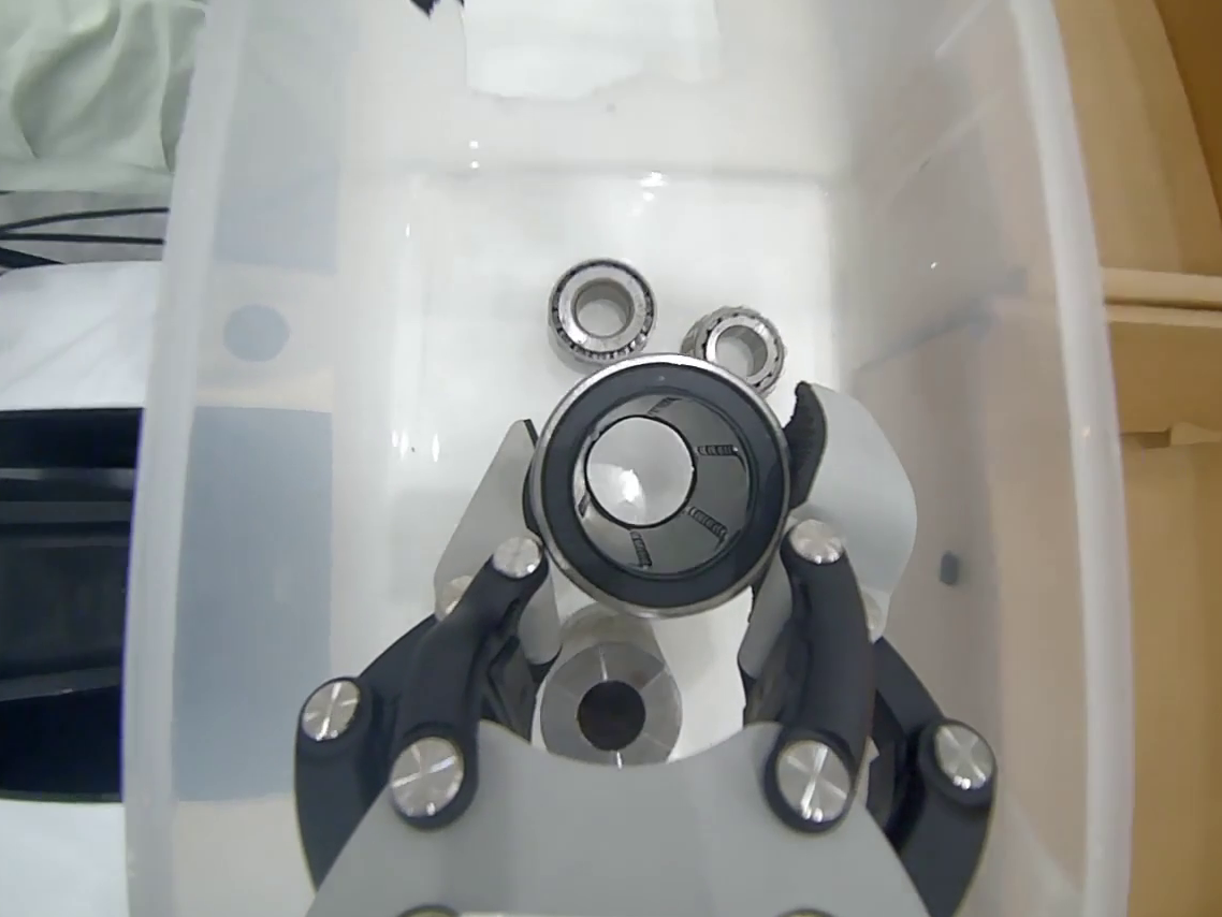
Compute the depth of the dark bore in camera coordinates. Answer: Looks like 13.6 cm.
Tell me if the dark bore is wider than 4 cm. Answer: no
